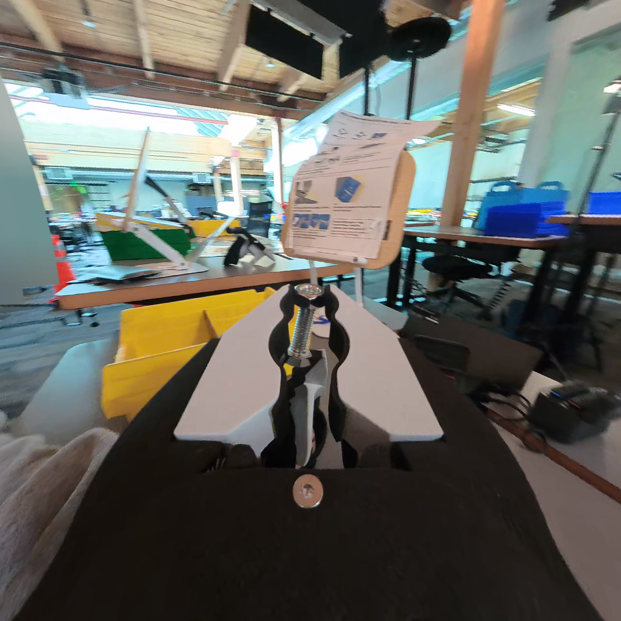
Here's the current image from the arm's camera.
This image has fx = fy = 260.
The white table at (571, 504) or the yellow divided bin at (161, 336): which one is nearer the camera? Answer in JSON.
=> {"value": "white table"}
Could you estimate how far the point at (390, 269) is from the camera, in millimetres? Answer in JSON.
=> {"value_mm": 2168}
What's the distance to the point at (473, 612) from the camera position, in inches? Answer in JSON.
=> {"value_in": 1.5}
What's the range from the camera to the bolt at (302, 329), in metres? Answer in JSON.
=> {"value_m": 0.145}
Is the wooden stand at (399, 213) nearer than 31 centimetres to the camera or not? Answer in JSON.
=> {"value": false}
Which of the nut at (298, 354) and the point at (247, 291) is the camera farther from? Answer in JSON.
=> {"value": "point at (247, 291)"}
